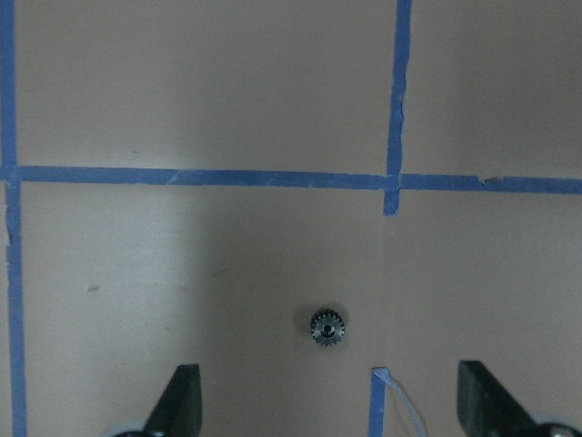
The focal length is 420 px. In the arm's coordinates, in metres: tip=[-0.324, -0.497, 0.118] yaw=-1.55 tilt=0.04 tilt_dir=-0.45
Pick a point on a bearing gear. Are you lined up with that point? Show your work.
Bearing gear: at (328, 328)
Where the gripper would land: (310, 294)
Offset right in the picture ≈ 0.011 m
Offset up in the picture ≈ -0.021 m
Picture right, in the arm's axes = (cos(yaw), sin(yaw)) = (cos(-1.55), sin(-1.55)) = (0.021, -1.000)
Picture up, in the arm's axes = (-sin(yaw), cos(yaw)) = (1.000, 0.021)
Move = offset right × picture right + offset up × picture up = 0.011 × (0.021, -1.000) + (-0.021) × (1.000, 0.021) = (-0.021, -0.011) m
Target = tip + move = (-0.324, -0.497) + (-0.021, -0.011) = (-0.345, -0.508) m
Length of the move = √((-0.021)² + (-0.011)²) = 0.024 m
Lined up (within 0.02 m)? 0.024 ≥ 0.02, so no
